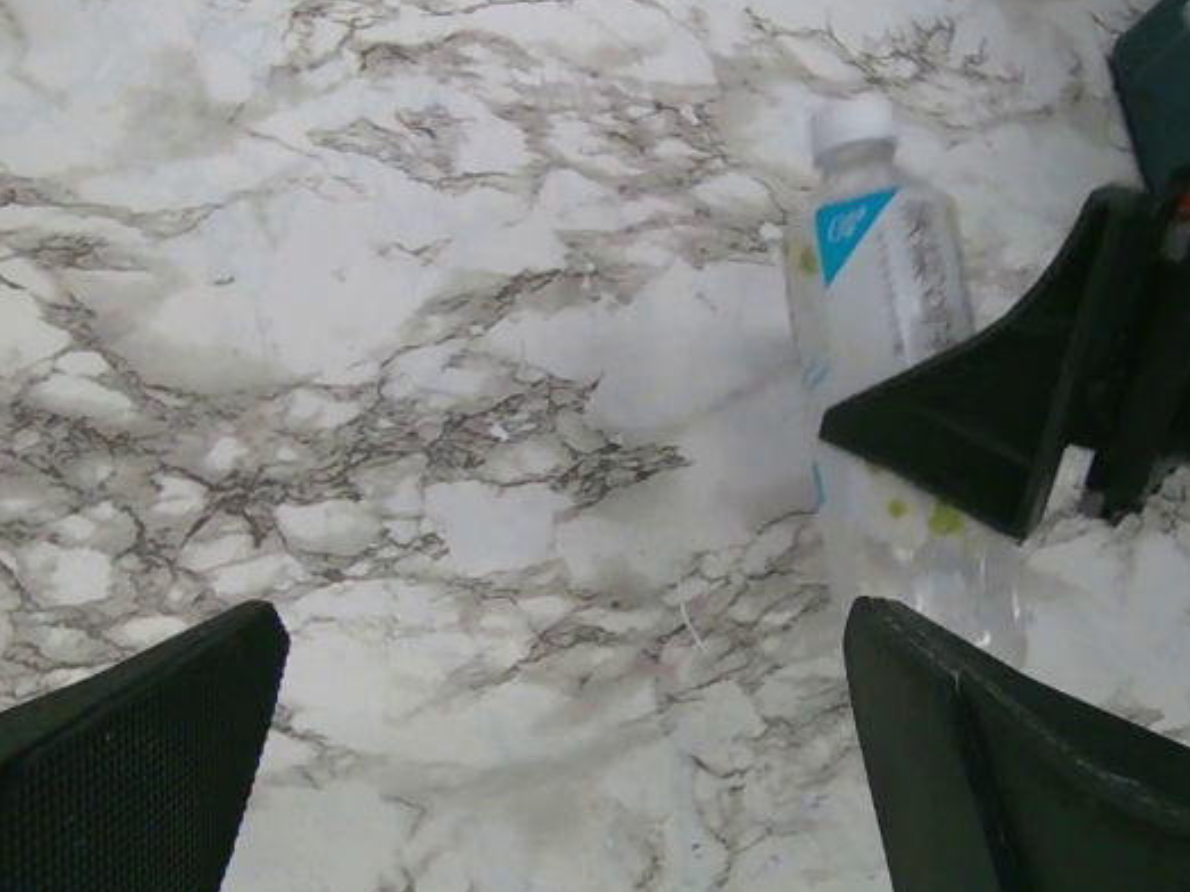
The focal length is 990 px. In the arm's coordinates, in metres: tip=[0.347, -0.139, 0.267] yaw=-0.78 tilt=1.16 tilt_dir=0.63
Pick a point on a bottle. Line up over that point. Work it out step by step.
Bottle: pixel (872, 251)
Going straight down, the gripper lands at: (348, 703)
Error right in the image ≈ 0.149 m
Error up in the image ≈ 0.148 m
Image right, in the arm's axes = (cos(yaw), sin(yaw)) = (cos(-0.78), sin(-0.78)) = (0.711, -0.703)
Image up, in the arm's axes = (-sin(yaw), cos(yaw)) = (0.703, 0.711)
Move = error right × image right + error up × image up = 0.149 × (0.711, -0.703) + 0.148 × (0.703, 0.711) = (0.210, 0.000) m
Goal = tip + move = (0.347, -0.139) + (0.210, 0.000) = (0.557, -0.139) m
Length of the move = √(0.210² + 0.000²) = 0.210 m
Already lined up (within 0.02 m)? 0.210 ≥ 0.02, so no
